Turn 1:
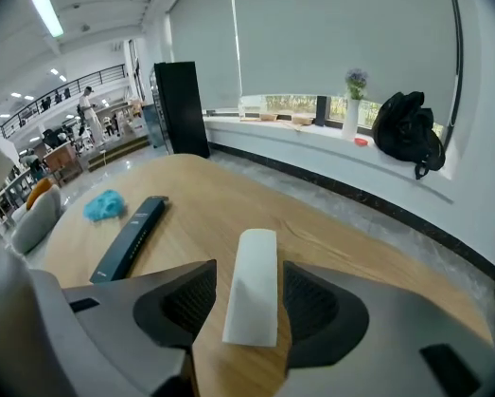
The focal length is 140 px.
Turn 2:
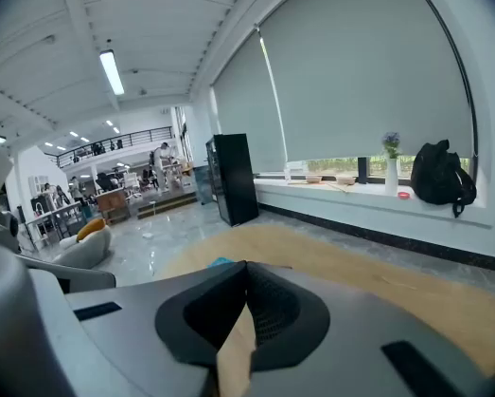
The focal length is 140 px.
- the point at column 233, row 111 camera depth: 86.9 inches.
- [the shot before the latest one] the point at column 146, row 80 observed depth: 103.2 inches.
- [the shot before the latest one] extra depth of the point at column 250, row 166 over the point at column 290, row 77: 17.8 inches.
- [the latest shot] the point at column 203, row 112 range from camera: 111.9 inches.
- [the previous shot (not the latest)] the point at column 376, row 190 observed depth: 26.5 inches.
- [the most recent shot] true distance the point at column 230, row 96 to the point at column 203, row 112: 40.1 inches.
